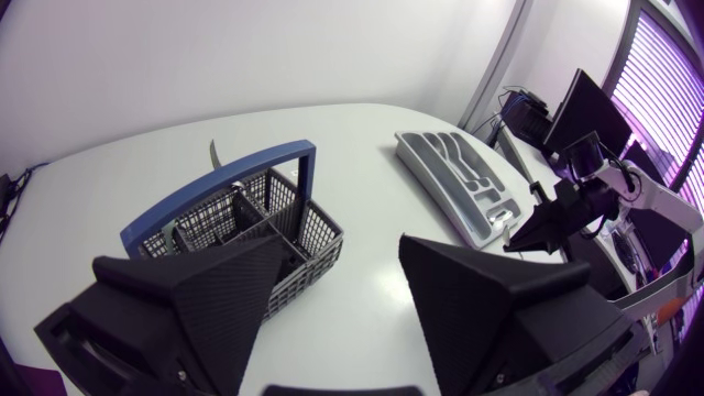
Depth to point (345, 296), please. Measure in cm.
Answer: Approximately 35.4cm.
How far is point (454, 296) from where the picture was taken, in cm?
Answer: Approximately 6.1cm.
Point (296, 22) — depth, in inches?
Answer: Approximately 21.5in.
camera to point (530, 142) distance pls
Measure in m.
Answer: Approximately 1.117m.
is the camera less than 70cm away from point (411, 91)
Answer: No.
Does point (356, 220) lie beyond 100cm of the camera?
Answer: No.
